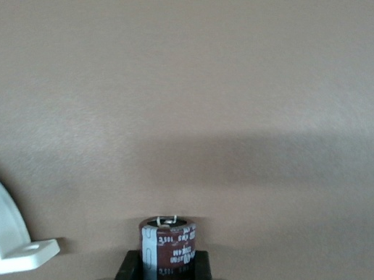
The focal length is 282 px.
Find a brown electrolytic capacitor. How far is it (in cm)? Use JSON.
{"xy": [168, 262], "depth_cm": 13.8}
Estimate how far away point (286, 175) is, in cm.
16.6
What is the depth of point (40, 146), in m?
0.162
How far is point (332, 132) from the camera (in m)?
0.164
